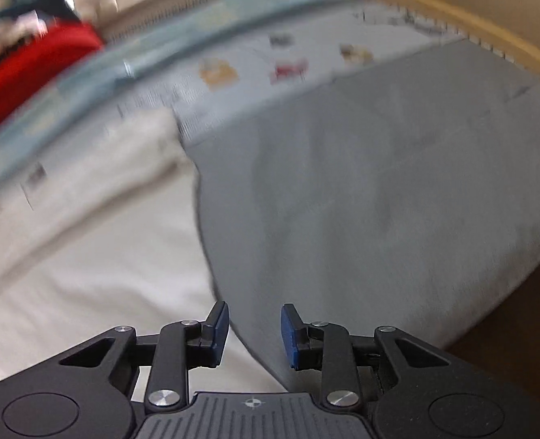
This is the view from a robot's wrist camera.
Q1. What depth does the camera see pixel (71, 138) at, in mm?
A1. I'd say 580 millimeters.

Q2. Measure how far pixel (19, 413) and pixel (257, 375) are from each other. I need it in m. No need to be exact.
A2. Estimated: 0.21 meters.

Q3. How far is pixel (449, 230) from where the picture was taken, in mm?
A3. It's roughly 255 millimeters from the lens.

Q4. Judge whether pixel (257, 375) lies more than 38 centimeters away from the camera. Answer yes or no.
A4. no

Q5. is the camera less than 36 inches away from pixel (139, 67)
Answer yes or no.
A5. yes

